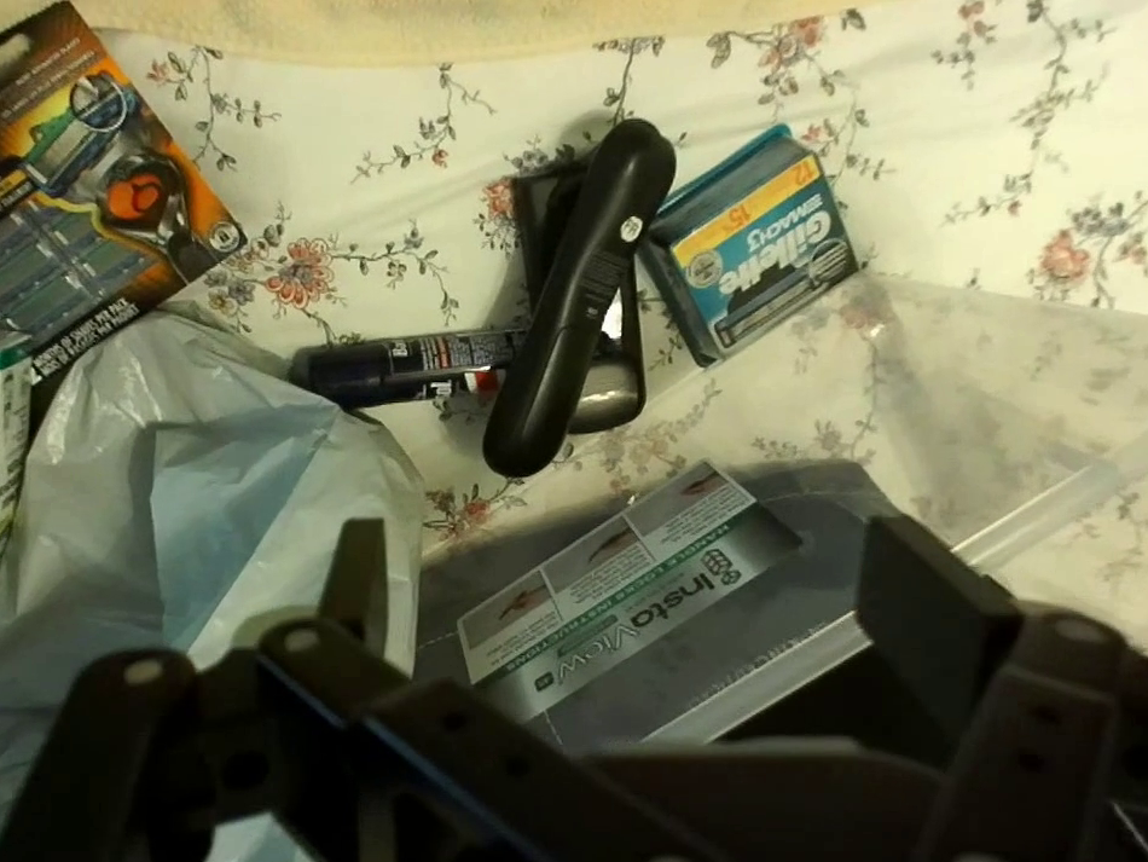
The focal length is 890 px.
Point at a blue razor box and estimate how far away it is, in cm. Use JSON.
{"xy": [749, 252], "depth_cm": 46.9}
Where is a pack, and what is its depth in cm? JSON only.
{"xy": [18, 177], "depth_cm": 40.8}
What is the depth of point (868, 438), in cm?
58.0
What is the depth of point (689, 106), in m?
0.464
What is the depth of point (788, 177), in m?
0.454
